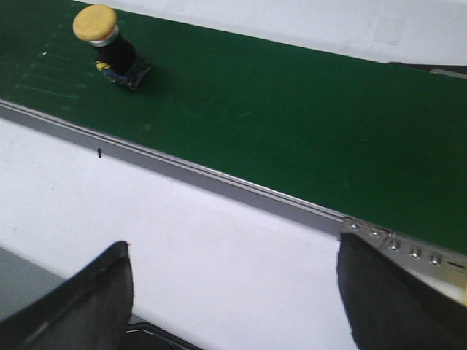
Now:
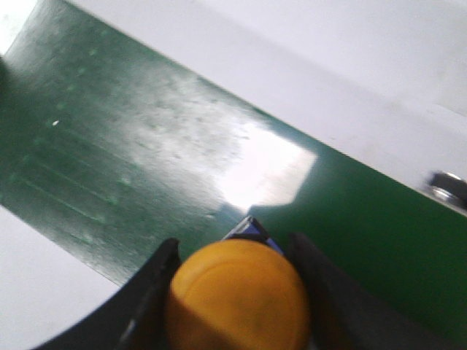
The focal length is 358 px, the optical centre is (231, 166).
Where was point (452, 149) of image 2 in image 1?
hidden
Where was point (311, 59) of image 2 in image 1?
[283, 34]
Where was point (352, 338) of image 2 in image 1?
on the gripper
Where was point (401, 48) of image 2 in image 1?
[341, 16]
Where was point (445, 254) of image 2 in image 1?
[389, 87]
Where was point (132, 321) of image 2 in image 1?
on the gripper
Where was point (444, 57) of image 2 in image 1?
[370, 15]
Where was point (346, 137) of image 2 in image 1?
hidden
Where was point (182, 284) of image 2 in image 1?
moved
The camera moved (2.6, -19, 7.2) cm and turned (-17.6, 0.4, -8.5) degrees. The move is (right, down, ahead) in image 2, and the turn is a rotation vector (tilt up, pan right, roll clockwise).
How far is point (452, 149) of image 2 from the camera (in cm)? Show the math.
Same point in image 1: hidden, so can't triangulate
Depth by eye ≈ 28.5 cm
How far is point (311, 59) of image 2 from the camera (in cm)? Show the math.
Same point in image 1: (283, 34)
Lens distortion: small
Corrected for the turn = (283, 34) rotated by (17.6, -0.4, 8.5) degrees = (321, -100)
Disparity in y = -100 - 59 = -159 px
Pixels from centre = -100 - 166 = -266 px
Depth = (focal length × move down - pixels from centre × move ahead) / disparity = (358 × (-19) - (-266) × 7.2) / (-159) = (-6802 - (-1915.2)) / (-159) = -4886.8 / (-159) = 30.7 cm
